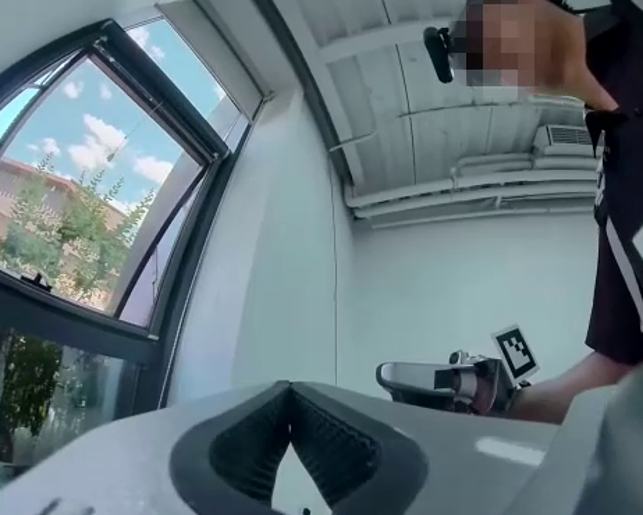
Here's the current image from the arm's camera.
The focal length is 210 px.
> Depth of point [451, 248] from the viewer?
Around 1866 millimetres.
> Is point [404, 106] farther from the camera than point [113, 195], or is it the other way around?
That's point [404, 106].
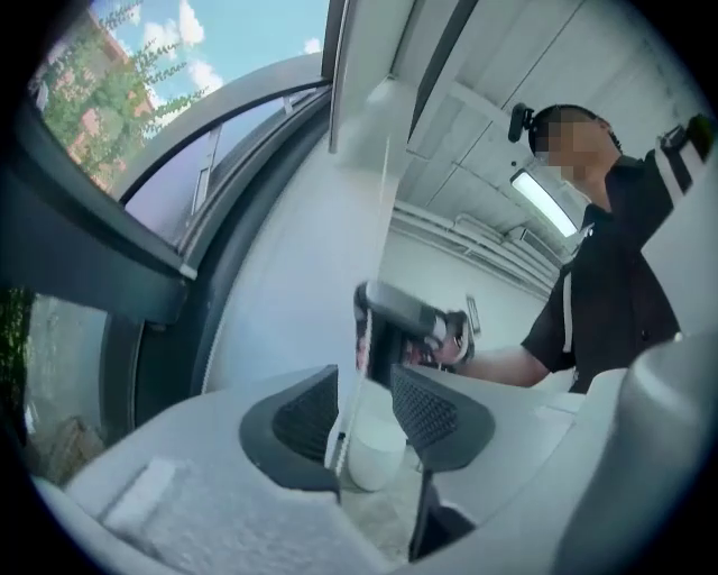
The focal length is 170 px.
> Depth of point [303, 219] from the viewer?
Around 293 millimetres.
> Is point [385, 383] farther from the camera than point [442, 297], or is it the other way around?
That's point [442, 297].
